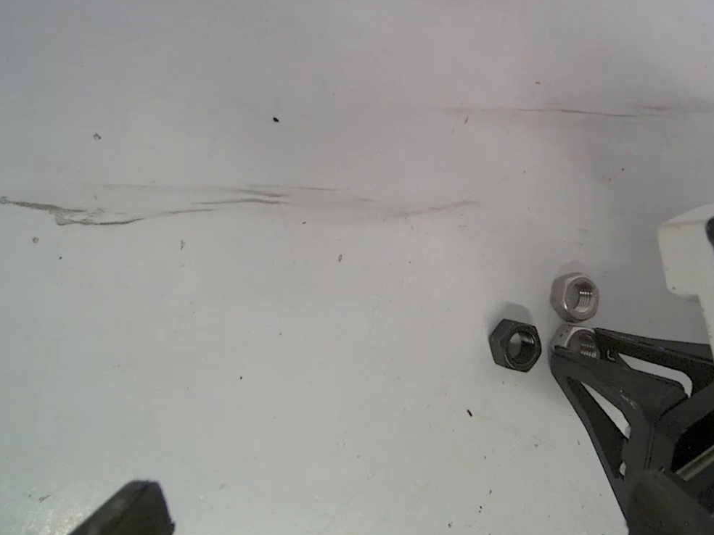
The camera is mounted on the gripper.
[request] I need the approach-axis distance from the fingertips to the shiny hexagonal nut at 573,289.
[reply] The shiny hexagonal nut at 573,289: 16.8cm.
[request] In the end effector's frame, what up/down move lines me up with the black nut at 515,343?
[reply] The gripper's vertical error to the black nut at 515,343, expressed in its own frame, is 8.7cm down.
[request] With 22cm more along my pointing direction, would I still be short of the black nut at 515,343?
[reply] No
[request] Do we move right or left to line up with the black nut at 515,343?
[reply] Right!
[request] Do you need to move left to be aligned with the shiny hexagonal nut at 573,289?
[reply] No
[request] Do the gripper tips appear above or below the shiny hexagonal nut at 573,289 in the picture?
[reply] The gripper tips appear below the shiny hexagonal nut at 573,289 in the picture.
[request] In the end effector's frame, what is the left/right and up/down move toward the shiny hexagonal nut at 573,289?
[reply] Move the gripper 11.1cm to the right and 7.0cm down.
